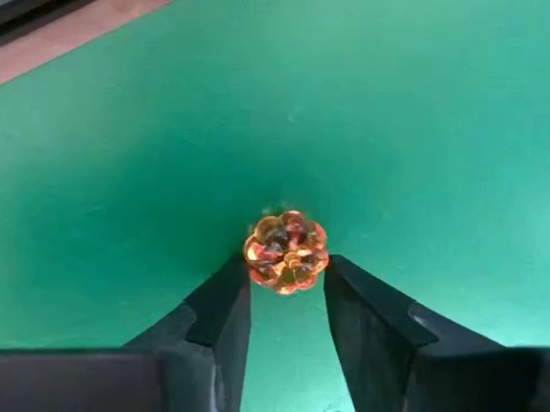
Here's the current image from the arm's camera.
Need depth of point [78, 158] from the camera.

88 mm

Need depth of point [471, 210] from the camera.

123 mm

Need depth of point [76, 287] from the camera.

96 mm

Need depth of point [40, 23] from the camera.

81 mm

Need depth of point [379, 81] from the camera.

104 mm

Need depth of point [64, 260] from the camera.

93 mm

